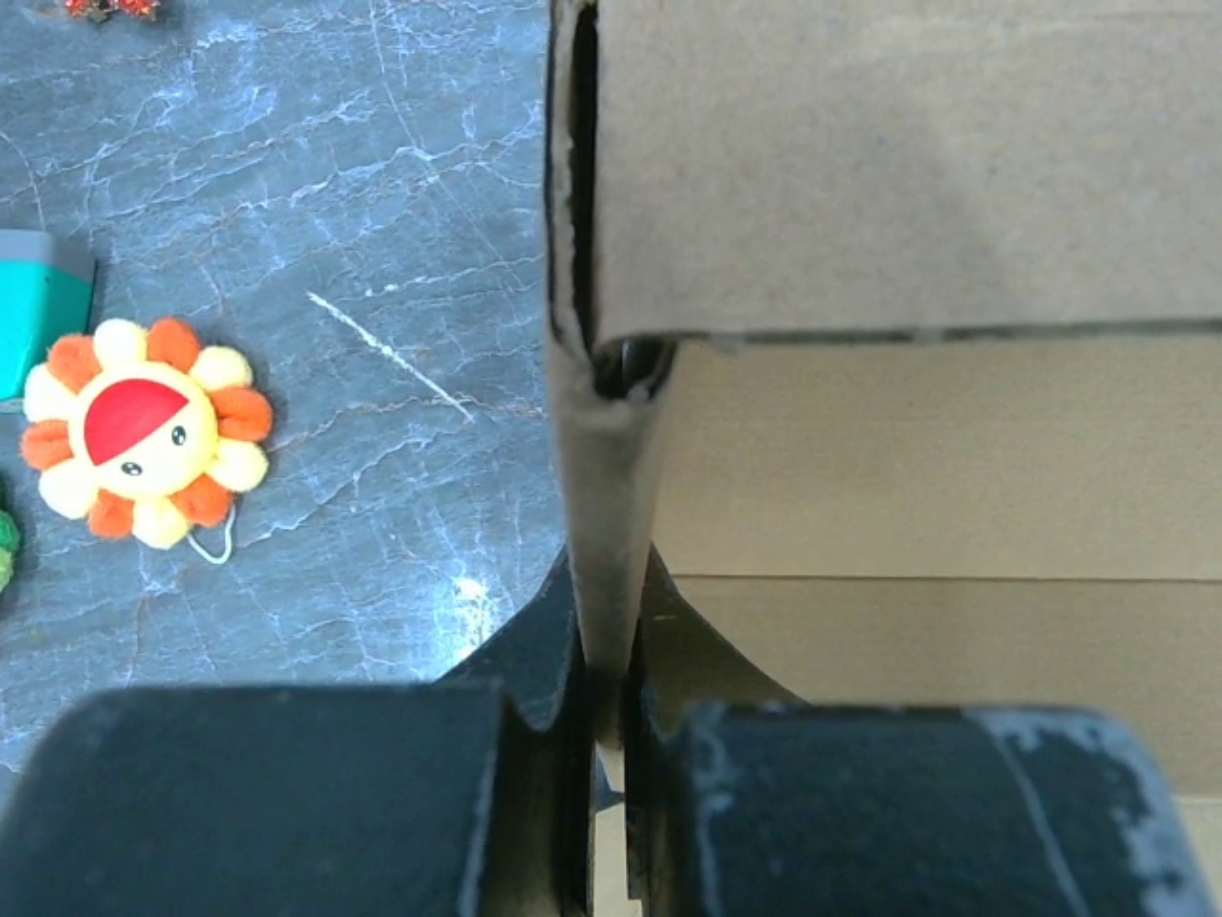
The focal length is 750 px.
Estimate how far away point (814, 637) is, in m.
0.212
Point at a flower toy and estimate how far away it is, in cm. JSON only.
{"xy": [149, 419], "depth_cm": 21.0}
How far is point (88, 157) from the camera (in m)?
0.242
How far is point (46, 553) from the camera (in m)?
0.227
